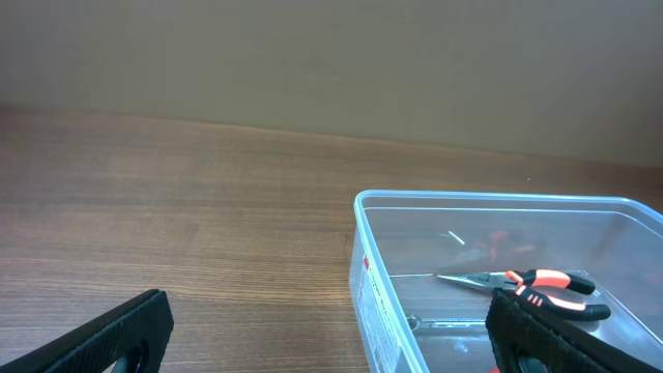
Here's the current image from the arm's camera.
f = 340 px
Robot self-check: advance 20 cm in gripper direction; still short of the white label @ (380, 332)?
No

Tell me how much farther the gripper must advance to line up with the container @ (429, 232). Report lengths in cm. Number only.
20.4

Side offset from my fingertips to the container @ (429, 232) (cm)? Number only. Use signs: + is left.
-9.5

Lining up with the white label @ (380, 332) — what's the left/right and up/down move for the gripper (cm)? Number only. Use signs: + is left and down.
[-3.4, +11.4]

